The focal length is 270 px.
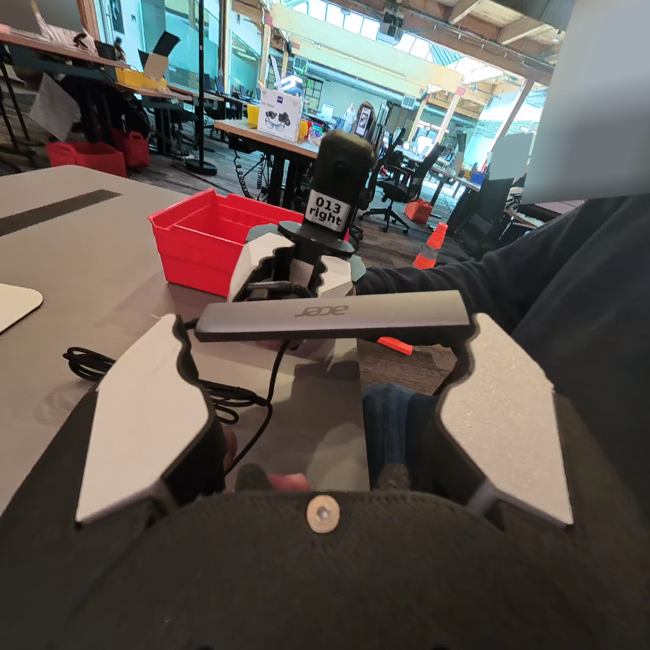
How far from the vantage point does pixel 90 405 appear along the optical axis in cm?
7.4

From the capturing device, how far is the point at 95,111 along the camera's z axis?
2.574 m

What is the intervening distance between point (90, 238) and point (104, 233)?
27mm

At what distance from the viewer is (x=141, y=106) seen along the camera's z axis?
8.418 ft

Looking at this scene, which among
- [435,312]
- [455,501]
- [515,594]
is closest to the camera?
[515,594]

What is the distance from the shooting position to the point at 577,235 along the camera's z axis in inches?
12.12

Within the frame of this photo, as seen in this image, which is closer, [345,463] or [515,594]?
[515,594]

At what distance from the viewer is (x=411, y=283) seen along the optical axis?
0.360 metres

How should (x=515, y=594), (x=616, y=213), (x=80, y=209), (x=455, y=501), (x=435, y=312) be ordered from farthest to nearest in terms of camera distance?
(x=80, y=209) > (x=616, y=213) > (x=435, y=312) > (x=455, y=501) > (x=515, y=594)

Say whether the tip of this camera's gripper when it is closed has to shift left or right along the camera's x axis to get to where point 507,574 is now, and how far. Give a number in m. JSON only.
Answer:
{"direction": "right", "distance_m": 0.028}

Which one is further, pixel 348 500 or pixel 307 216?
pixel 307 216

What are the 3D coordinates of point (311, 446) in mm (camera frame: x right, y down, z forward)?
(-14, 127, 285)

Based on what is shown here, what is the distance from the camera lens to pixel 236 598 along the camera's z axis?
0.040m

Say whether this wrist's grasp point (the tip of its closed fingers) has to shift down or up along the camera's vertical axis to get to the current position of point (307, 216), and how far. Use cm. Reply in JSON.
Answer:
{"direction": "up", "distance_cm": 9.7}

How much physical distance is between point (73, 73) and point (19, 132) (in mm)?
1680

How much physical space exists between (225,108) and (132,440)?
6527mm

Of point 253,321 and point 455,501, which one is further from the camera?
point 253,321

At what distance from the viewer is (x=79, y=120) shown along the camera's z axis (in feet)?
8.652

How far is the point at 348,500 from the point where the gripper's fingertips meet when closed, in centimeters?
10.2

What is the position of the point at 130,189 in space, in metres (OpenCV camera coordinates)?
(-0.490, -0.340, 0.686)

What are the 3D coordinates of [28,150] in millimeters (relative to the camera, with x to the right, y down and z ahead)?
(-2709, -1598, 2492)

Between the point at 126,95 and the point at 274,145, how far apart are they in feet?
5.980

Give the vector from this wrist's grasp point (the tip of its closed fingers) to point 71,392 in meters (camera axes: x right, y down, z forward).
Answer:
(-0.247, 0.076, 0.123)

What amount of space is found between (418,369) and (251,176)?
11.864 feet

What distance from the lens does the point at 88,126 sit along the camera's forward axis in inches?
96.83

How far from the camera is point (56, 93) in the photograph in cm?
244.5

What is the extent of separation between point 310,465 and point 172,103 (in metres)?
4.240
